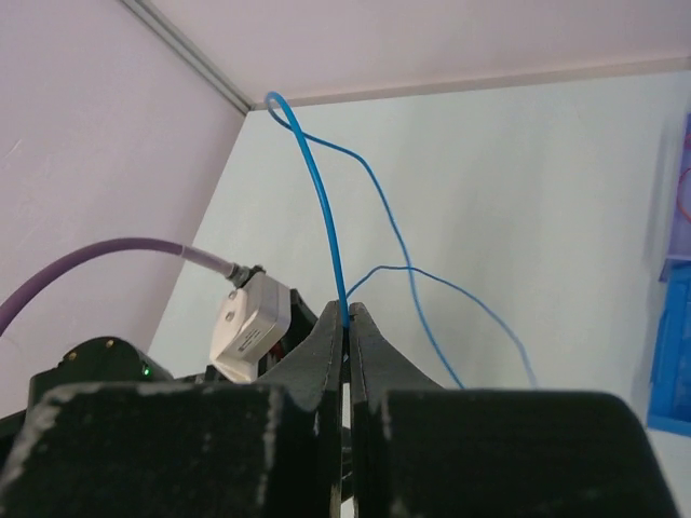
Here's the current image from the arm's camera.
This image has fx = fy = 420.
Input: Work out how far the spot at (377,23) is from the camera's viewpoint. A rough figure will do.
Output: 25 in.
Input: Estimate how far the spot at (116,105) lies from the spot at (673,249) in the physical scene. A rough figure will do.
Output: The distance is about 35 in.
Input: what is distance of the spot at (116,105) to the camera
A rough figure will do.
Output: Approximately 30 in.
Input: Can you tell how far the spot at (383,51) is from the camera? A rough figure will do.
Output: Close to 27 in.
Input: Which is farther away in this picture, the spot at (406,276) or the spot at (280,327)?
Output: The spot at (406,276) is further away.
